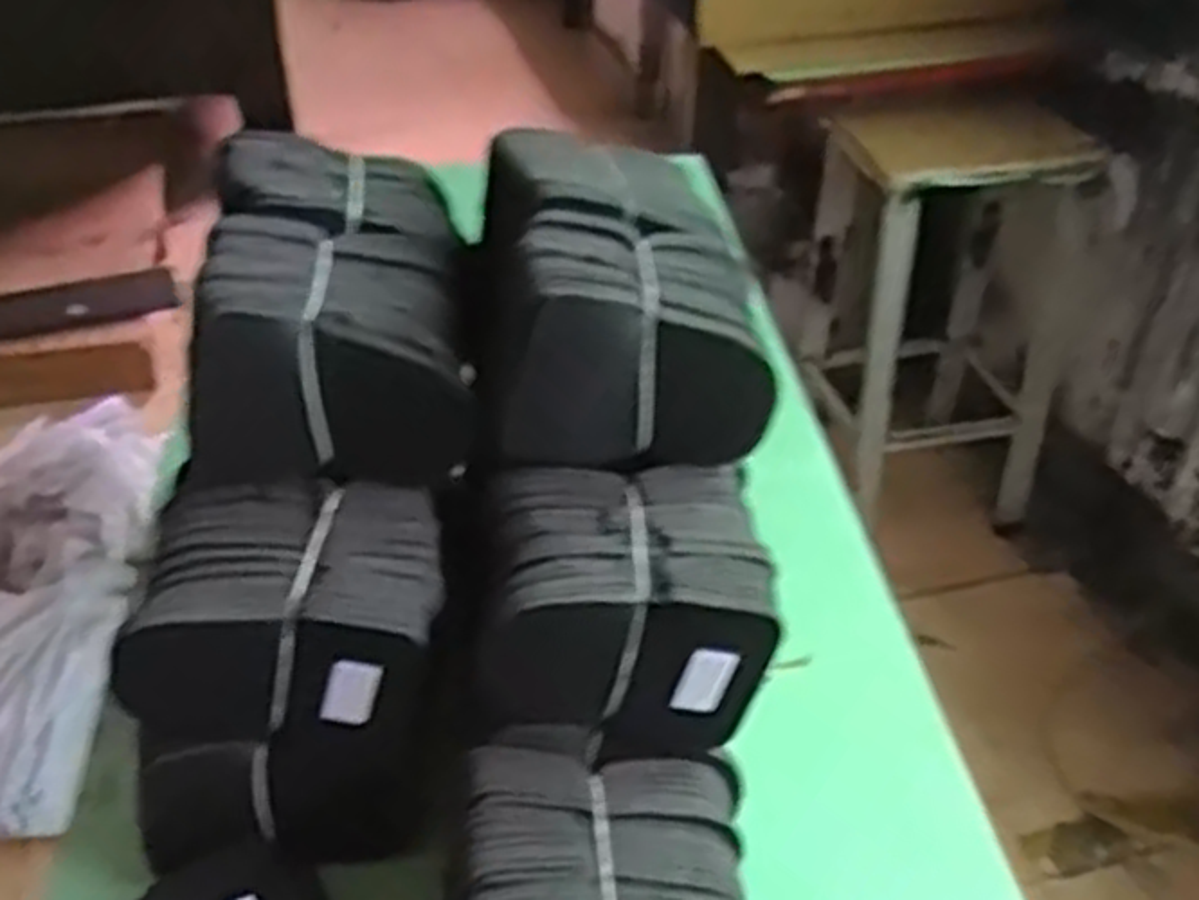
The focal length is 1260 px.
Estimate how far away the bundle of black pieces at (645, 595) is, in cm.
68.0
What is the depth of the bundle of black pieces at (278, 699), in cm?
68.1
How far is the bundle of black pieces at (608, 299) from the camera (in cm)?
76.0
